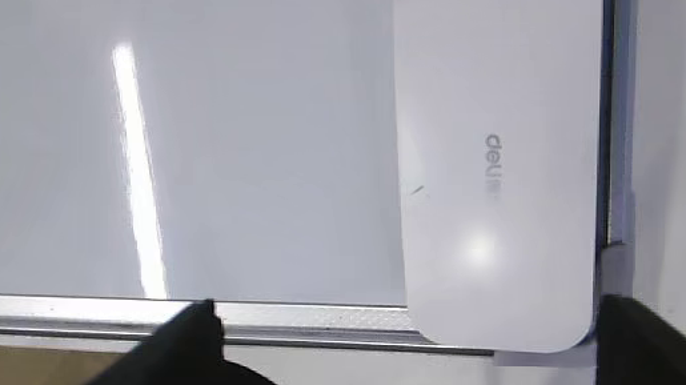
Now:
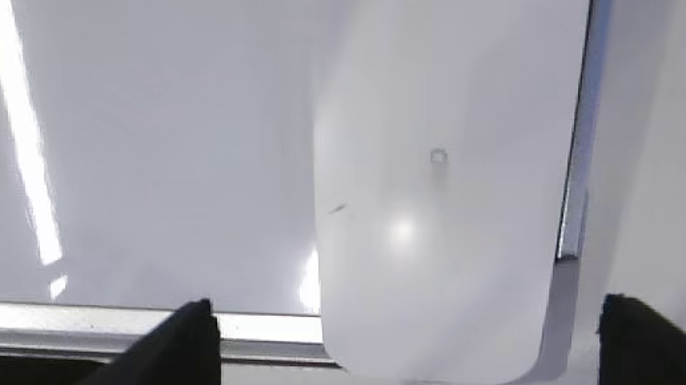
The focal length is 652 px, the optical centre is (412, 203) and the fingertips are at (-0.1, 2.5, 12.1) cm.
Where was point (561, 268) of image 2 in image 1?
[609, 252]
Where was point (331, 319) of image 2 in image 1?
[416, 295]
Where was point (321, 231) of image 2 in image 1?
[405, 210]
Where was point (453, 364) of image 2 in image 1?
[517, 331]
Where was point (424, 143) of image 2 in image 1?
[481, 133]
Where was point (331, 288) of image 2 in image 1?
[414, 260]
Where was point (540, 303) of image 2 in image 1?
[586, 277]
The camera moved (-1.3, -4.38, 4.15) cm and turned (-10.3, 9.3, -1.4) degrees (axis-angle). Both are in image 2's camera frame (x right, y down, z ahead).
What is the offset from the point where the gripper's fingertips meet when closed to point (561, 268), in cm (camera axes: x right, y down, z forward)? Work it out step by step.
In image 1: (609, 252)
Lens distortion: small
Without the rotation = (609, 252) rotated by (10.3, -9.3, 1.4) degrees = (498, 138)
Parallax in y = 138 - 268 = -130 px
Pixels from centre = 138 - 203 = -65 px
Depth = (focal length × move down - pixels from centre × move ahead) / parallax = (652 × (-4.38) - (-65) × 4.15) / (-130) = (-2855.76 - (-269.75)) / (-130) = -2586.01 / (-130) = 19.9 cm
Right of the camera = (x - centre x) × depth / focal length = (561 - 412) × 19.9 / 652 = 4.5 cm
Down from the camera = (y - centre y) × depth / focal length = (268 - 203) × 19.9 / 652 = 2.0 cm
Offset = (right, down, depth) - fingertips = (4.5, 2.0, 19.9) - (-0.1, 2.5, 12.1) = (4.6, -0.5, 7.8) cm
Between the fingers? no
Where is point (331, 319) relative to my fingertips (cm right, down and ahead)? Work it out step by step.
In image 1: (416, 295)
Lens distortion: small
Without the rotation = (416, 295) rotated by (10.3, -9.3, 1.4) degrees = (309, 176)
Parallax in y = 176 - 319 = -143 px
Pixels from centre = 176 - 203 = -27 px
Depth = (focal length × move down - pixels from centre × move ahead) / parallax = (652 × (-4.38) - (-27) × 4.15) / (-143) = (-2855.76 - (-112.05)) / (-143) = -2743.71 / (-143) = 19.2 cm
Right of the camera = (x - centre x) × depth / focal length = (331 - 412) × 19.2 / 652 = -2.4 cm
Down from the camera = (y - centre y) × depth / focal length = (319 - 203) × 19.2 / 652 = 3.4 cm
Offset = (right, down, depth) - fingertips = (-2.4, 3.4, 19.2) - (-0.1, 2.5, 12.1) = (-2.3, 0.9, 7.1) cm
Between the fingers? no
